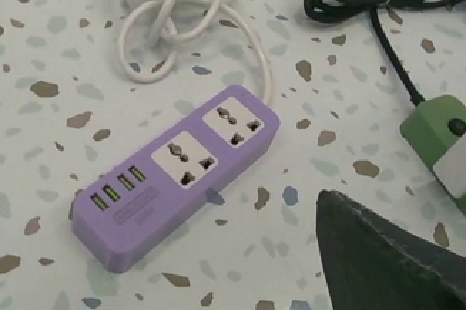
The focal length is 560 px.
**Does the right half of the photo contain less or more of the green power strip than the left half?**
more

**Suppose two grippers wait at opposite side edges of the image. Which one, left or right, has the longer reach to the green power strip?**
left

